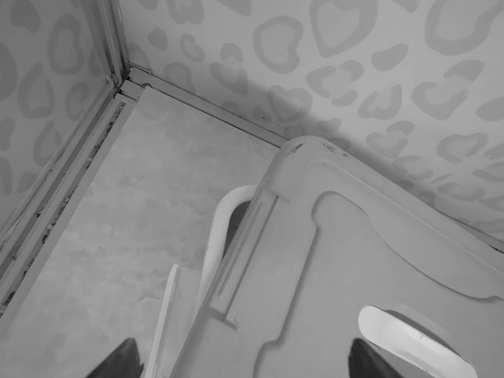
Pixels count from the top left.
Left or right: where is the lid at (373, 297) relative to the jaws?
Right
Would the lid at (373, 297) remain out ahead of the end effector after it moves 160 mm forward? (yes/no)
No
